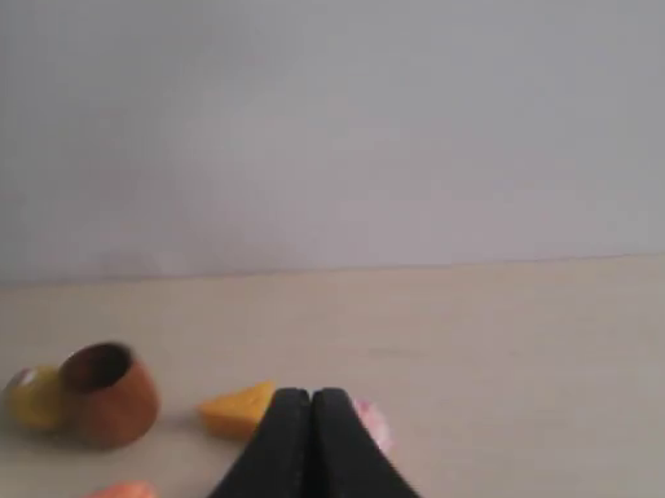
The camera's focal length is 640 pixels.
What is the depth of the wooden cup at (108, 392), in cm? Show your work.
Real size ≈ 9.0 cm
Edge pixels: (93, 346), (126, 444)
Apparent size = √((126 − 93)² + (444 − 346)²) = 103 px
Distance from the camera = focal length × real size / apparent size = 640 × 9.0 / 103 = 55.9 cm
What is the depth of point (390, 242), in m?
0.700
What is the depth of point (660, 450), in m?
0.483
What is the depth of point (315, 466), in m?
0.096
